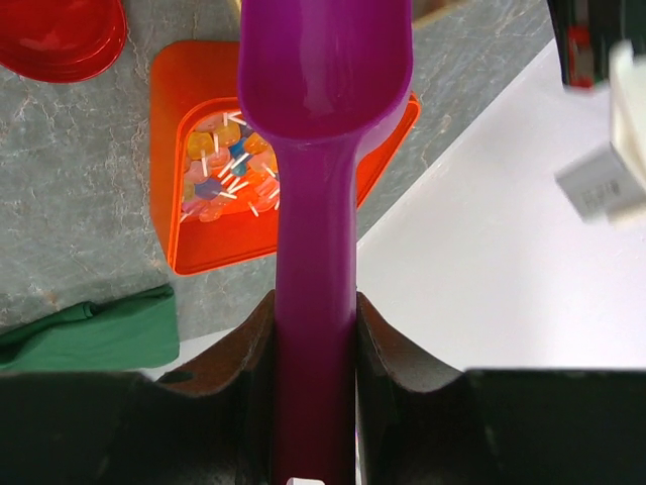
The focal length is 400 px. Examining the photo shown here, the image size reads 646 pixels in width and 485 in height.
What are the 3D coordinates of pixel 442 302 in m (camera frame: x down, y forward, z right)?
(0.085, 0.569, 0.175)

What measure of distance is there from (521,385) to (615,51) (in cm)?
12.6

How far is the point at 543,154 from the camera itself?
0.449 metres

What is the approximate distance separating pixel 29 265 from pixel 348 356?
334 mm

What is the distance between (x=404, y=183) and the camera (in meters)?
0.545

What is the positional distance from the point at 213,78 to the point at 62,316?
323 millimetres

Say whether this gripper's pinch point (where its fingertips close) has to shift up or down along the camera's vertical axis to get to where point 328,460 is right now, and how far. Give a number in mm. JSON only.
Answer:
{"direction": "down", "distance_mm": 36}

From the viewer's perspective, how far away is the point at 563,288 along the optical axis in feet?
1.482

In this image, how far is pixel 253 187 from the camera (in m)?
0.369

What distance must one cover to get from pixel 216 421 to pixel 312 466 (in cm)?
6.4

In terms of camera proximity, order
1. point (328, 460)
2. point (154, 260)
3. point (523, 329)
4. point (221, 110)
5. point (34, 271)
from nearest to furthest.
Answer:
point (328, 460), point (221, 110), point (34, 271), point (154, 260), point (523, 329)

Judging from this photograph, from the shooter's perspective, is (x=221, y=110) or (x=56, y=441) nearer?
(x=56, y=441)

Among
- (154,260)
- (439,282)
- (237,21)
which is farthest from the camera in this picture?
(439,282)

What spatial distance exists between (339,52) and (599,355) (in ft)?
1.563

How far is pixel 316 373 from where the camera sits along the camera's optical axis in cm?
10.5

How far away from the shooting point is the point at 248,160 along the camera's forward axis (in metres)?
0.331

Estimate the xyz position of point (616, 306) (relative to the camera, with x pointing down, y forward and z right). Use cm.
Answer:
(6.7, 41.7, 31.5)

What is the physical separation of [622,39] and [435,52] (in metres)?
0.258

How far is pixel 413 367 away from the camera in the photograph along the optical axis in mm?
78

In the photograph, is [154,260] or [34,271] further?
[154,260]

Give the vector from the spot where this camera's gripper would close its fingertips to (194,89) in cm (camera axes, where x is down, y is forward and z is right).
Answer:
(-10.4, 6.4, -6.7)

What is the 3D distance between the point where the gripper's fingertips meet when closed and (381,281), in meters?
0.510

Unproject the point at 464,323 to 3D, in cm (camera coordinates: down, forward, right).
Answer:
(11.2, 54.8, 20.0)

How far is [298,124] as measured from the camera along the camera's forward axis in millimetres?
114

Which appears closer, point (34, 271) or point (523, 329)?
point (34, 271)

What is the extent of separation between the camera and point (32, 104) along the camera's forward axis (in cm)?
21.9

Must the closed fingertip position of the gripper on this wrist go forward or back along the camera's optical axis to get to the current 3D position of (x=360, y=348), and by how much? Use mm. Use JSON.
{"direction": "back", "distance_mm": 49}
